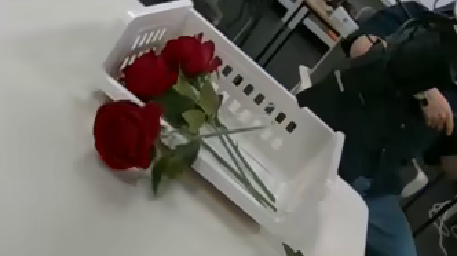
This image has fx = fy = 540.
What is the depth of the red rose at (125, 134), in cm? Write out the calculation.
Physical size ≈ 8.1 cm
Endpoints: (122, 170), (129, 101)
Apparent size = √((129 − 122)² + (170 − 101)²) = 69 px
Distance from the camera = focal length × physical size / apparent size = 540 × 8.1 / 69 = 63.4 cm
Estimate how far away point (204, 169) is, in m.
0.738
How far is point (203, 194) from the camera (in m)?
0.752
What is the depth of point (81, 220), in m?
0.561
